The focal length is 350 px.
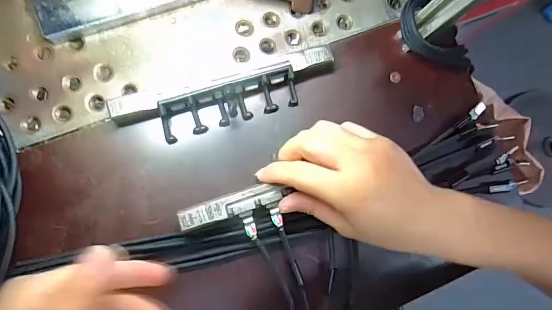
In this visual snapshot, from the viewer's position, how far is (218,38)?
0.971 ft

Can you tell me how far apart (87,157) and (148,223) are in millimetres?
70

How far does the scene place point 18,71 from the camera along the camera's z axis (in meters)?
0.274

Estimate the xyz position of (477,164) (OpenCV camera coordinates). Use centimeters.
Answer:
(17.2, 0.8, 30.1)

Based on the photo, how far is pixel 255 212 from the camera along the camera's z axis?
0.275 m

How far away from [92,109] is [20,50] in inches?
2.81

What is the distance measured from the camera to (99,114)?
279mm

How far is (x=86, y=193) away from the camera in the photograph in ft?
0.887

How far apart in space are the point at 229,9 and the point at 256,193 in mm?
158

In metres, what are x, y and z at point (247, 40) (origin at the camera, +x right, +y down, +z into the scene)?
(-0.024, -0.097, 0.299)

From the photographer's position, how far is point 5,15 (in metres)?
0.274

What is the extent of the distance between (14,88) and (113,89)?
73mm

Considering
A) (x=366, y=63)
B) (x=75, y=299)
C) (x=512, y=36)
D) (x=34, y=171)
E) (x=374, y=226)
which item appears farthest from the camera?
(x=512, y=36)

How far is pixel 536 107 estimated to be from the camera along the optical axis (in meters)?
1.281

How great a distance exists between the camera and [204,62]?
0.956 feet

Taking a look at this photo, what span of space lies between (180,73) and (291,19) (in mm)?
106

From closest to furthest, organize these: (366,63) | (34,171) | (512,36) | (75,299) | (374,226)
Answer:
(75,299) → (374,226) → (34,171) → (366,63) → (512,36)

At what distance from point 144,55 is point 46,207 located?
0.451ft

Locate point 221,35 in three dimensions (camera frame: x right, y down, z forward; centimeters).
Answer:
(-4.6, -10.0, 29.7)

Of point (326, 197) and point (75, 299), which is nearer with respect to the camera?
point (75, 299)

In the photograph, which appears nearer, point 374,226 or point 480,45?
point 374,226

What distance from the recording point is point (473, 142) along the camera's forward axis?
0.309 metres

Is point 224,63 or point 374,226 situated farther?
point 224,63
